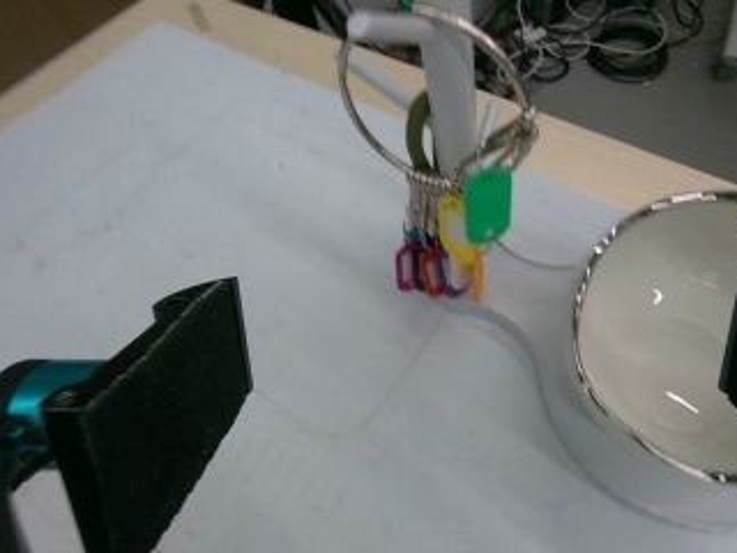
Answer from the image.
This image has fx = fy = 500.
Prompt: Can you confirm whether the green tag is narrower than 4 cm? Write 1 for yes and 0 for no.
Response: 1

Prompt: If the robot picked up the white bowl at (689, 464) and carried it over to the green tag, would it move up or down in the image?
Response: Up.

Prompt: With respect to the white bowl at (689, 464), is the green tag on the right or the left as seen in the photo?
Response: Left.

